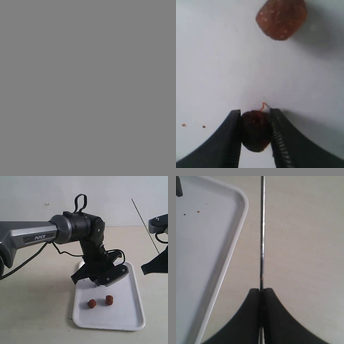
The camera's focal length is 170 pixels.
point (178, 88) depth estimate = 13.9 centimetres
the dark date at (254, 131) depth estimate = 11.0 centimetres
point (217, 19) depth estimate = 11.0 centimetres
